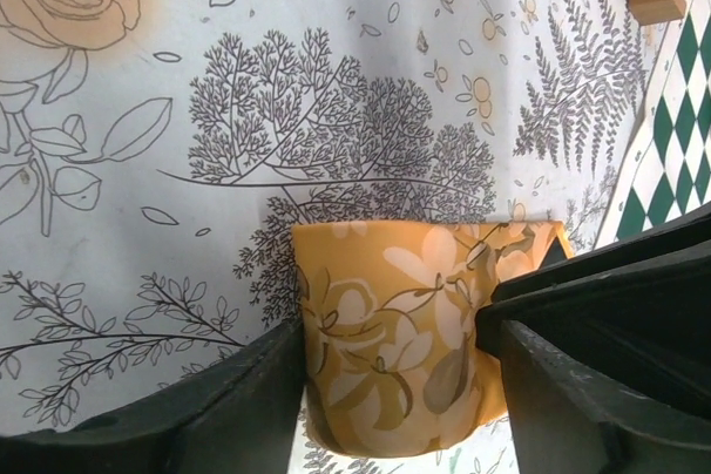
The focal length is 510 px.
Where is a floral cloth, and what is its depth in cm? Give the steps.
Pixel: (398, 280)
Endpoints: (431, 224), (431, 451)
Size in pixels = 451 - 224 = 227 px
True size: about 6.2 cm
Depth = focal length * true size / size in pixels = 510 * 6.2 / 227 = 13.9 cm
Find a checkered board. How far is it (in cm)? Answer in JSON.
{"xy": [678, 171], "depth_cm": 38.5}
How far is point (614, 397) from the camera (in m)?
0.09
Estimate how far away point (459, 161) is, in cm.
19.8
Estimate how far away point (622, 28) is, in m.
0.29
